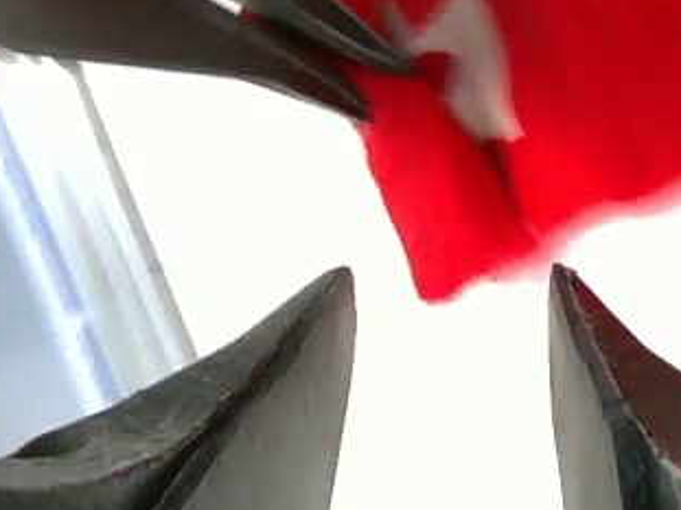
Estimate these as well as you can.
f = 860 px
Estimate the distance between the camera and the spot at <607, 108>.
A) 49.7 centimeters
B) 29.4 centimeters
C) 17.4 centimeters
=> C
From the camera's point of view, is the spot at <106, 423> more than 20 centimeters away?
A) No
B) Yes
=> A
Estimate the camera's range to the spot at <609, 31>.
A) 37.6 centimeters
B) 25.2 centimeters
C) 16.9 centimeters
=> C
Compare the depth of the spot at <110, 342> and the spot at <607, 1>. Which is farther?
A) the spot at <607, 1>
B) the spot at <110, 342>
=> B
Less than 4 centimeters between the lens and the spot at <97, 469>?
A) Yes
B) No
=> B
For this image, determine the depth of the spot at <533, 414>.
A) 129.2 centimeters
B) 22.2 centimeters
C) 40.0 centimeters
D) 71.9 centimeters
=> B
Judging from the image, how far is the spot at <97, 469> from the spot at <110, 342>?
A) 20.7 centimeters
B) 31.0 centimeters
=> B
